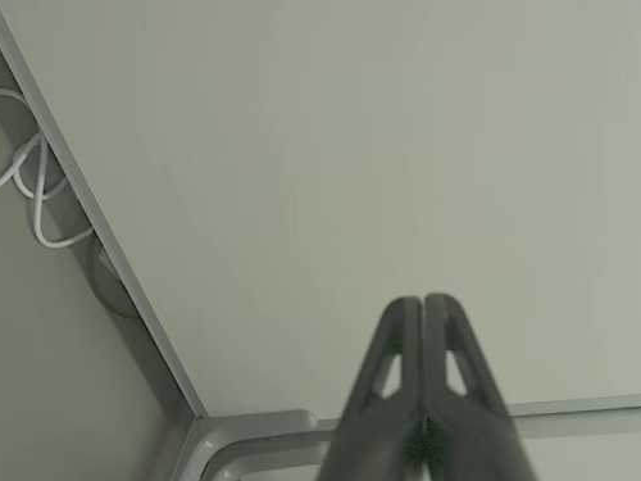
**What depth does the camera see the spot at pixel 455,18 at?**
60.3 cm

**Depth-wise, which is further back, the spot at pixel 478,100 or the spot at pixel 250,226?**
the spot at pixel 250,226

**Report the depth value at the spot at pixel 591,316.**
75.8 cm

**Range to the spot at pixel 181,59?**
68.3 cm

**Compute the norm of the vector from the spot at pixel 250,226 to the spot at pixel 591,316.**
44.3 cm

